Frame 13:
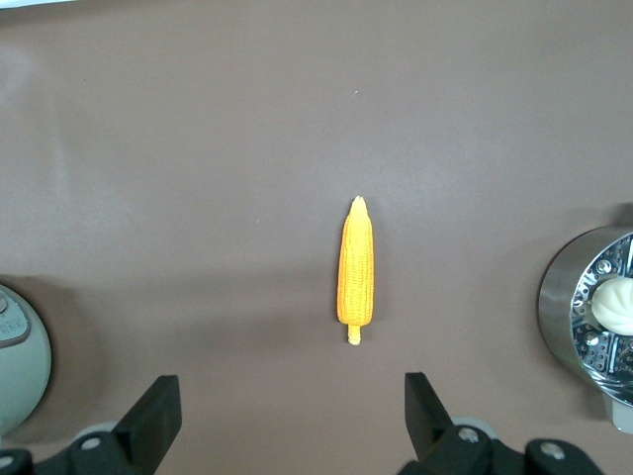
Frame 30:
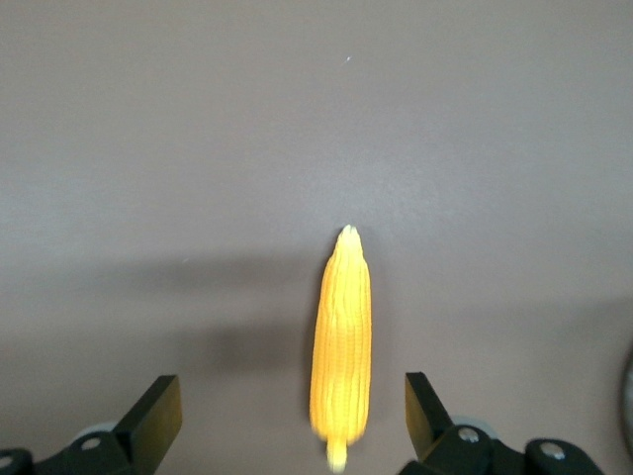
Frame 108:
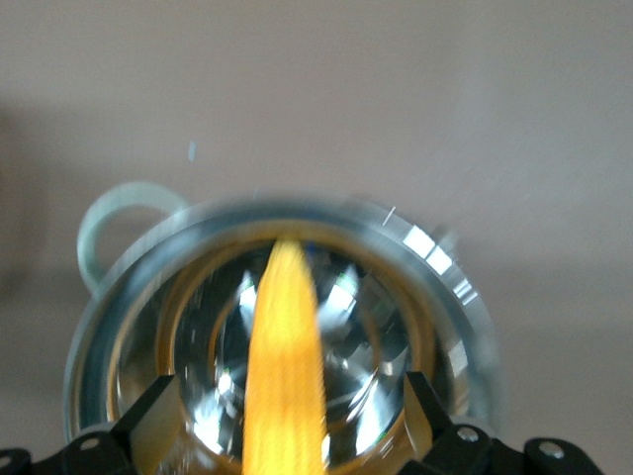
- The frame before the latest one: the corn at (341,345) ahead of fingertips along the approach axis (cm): 14.1
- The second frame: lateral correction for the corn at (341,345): right
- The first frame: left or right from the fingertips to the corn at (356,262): right
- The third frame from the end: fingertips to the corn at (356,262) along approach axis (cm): 35.9
